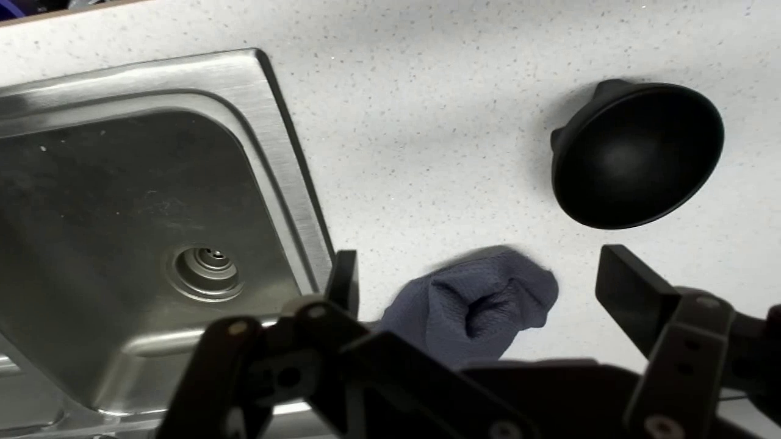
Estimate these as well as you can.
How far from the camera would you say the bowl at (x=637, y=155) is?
About 363mm.
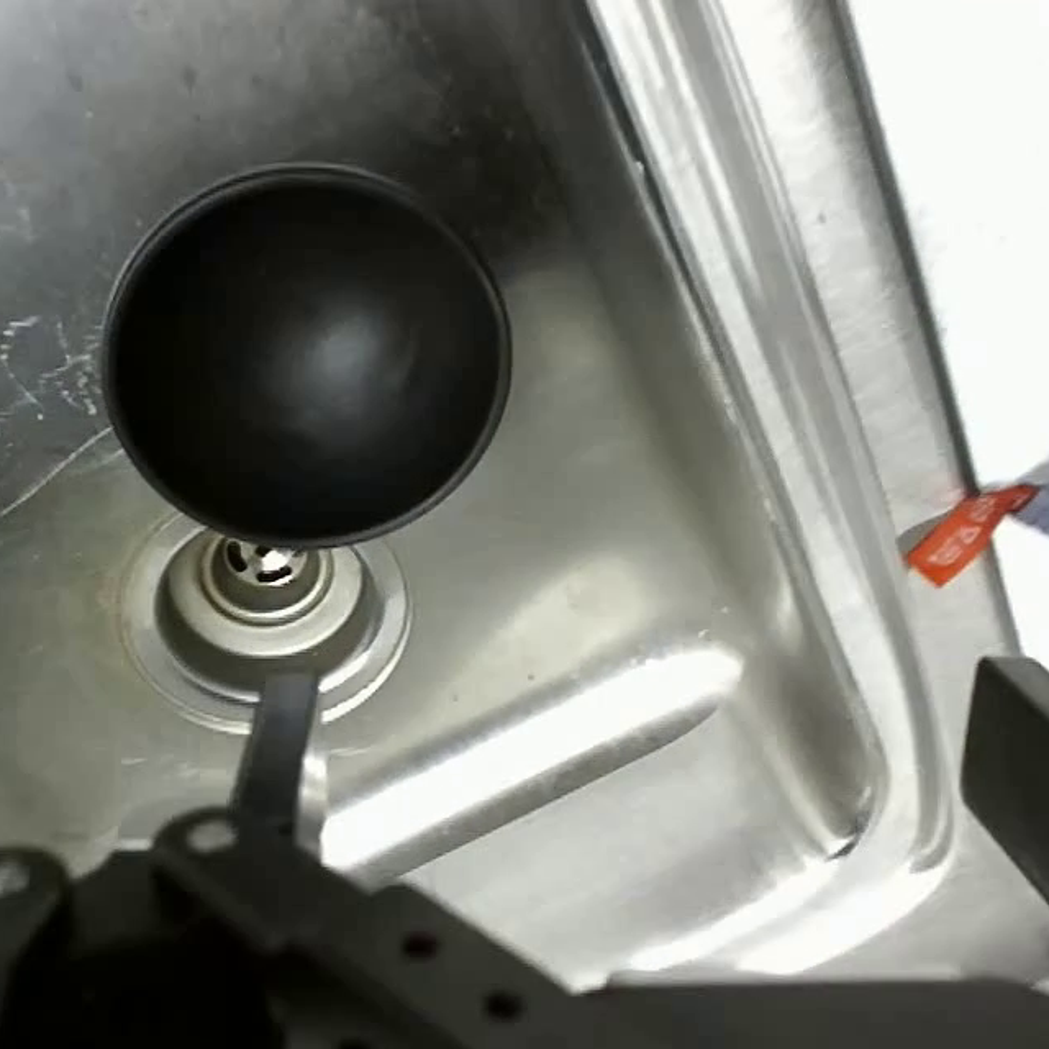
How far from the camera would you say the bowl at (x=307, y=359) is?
About 379mm.
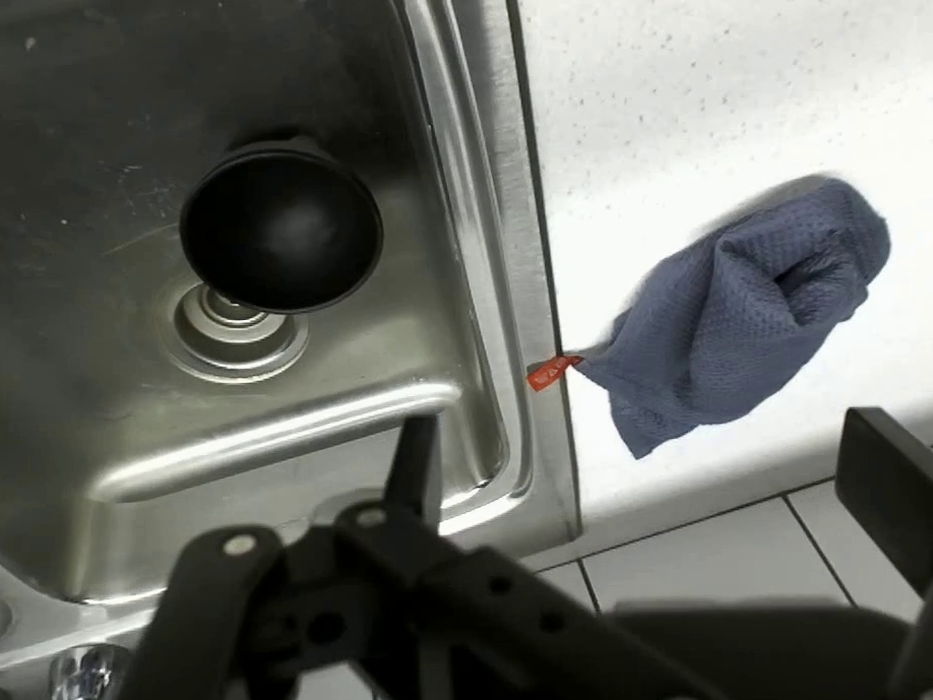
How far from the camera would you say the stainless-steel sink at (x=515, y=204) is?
About 409mm.
